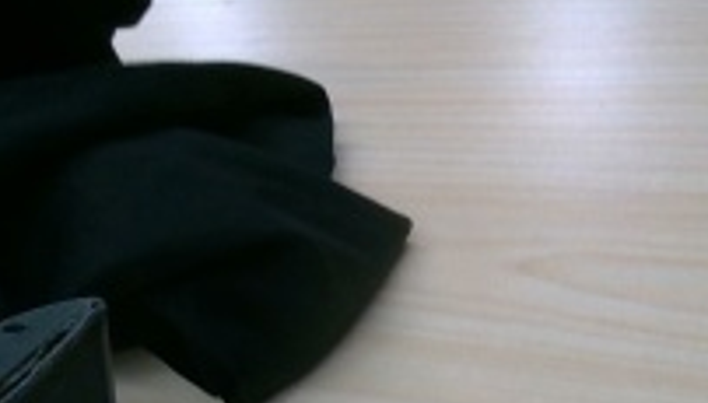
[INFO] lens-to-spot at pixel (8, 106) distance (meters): 0.17
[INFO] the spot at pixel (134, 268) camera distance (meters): 0.16
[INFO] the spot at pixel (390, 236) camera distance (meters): 0.21
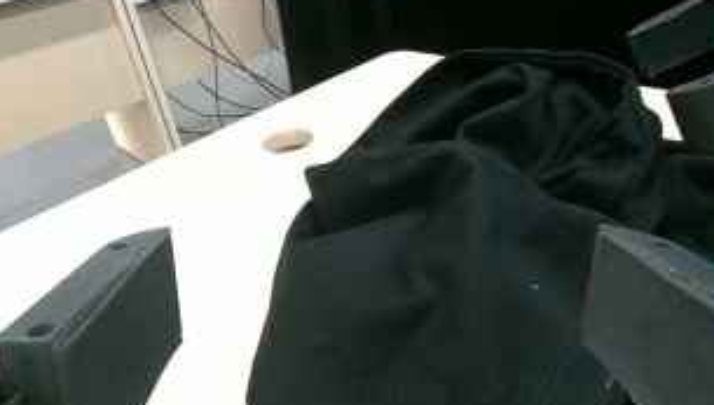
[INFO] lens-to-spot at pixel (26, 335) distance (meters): 0.06
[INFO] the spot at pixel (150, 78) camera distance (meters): 1.56
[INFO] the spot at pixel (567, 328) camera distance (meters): 0.16
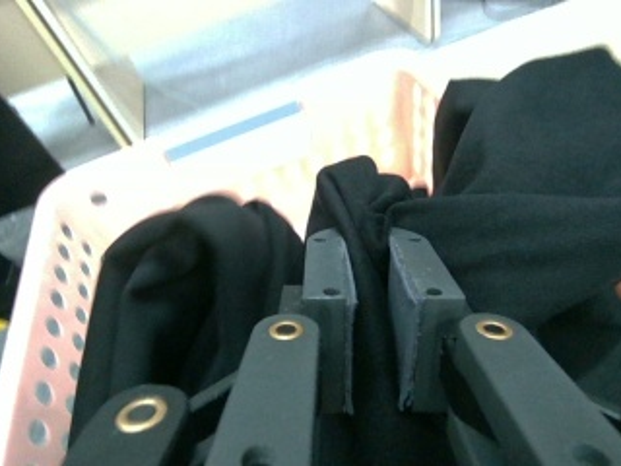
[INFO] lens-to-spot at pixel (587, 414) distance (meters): 0.05
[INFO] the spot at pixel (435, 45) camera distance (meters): 1.63
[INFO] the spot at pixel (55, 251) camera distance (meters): 0.21
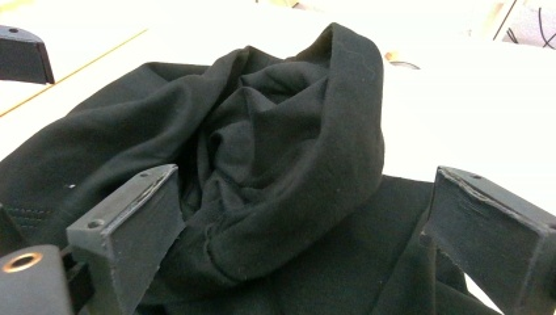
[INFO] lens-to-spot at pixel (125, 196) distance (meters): 0.07
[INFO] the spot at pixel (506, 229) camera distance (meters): 0.06
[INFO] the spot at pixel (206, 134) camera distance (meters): 0.13
